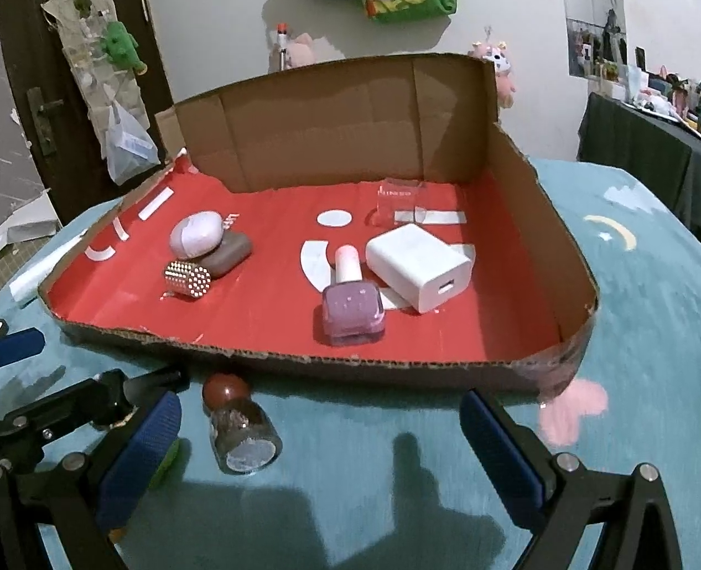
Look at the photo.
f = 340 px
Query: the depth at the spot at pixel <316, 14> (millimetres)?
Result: Depth: 983 millimetres.
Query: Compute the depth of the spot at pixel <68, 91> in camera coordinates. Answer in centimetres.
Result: Depth: 73.6 centimetres.
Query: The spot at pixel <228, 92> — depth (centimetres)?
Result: Somewhere near 31.4 centimetres.
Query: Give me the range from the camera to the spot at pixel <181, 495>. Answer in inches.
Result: Approximately 5.1 inches.
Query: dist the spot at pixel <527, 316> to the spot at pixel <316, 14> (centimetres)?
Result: That's roughly 134.1 centimetres.
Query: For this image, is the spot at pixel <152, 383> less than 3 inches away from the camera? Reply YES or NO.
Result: NO.
